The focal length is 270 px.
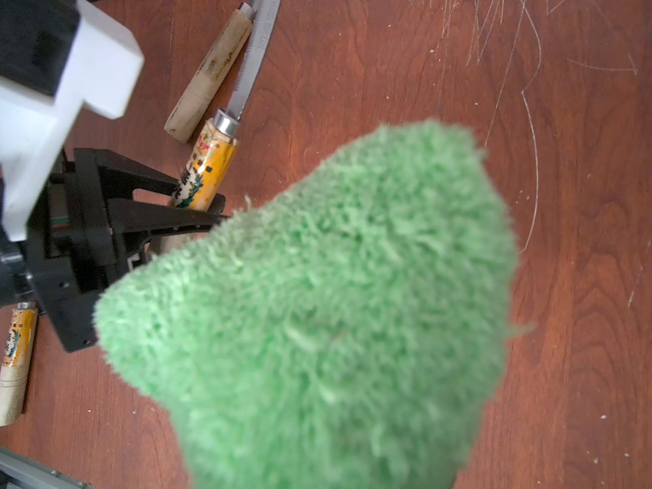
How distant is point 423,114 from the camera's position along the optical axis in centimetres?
22.5

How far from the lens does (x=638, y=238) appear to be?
0.629ft

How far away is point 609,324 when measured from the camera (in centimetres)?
19.4

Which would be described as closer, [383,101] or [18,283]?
[18,283]

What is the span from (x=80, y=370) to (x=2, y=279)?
0.278 meters

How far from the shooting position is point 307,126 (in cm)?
24.8

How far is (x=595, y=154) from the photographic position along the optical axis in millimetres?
199

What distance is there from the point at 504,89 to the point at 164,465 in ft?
1.458

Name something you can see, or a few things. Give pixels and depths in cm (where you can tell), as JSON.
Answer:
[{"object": "plain-handled sickle", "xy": [207, 80], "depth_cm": 25.9}, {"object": "green rag", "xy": [322, 297]}]

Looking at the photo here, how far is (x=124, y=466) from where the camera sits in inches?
11.39

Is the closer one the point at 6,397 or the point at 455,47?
the point at 455,47

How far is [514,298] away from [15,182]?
0.284m

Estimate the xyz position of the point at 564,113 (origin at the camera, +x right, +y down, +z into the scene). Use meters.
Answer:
(0.174, -0.089, 0.203)

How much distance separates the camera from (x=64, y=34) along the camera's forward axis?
88mm

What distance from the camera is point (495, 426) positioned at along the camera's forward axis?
0.682ft

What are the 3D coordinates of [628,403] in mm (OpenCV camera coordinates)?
(202, 99, 191)

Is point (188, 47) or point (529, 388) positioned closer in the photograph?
point (529, 388)

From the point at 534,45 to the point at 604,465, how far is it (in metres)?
0.281
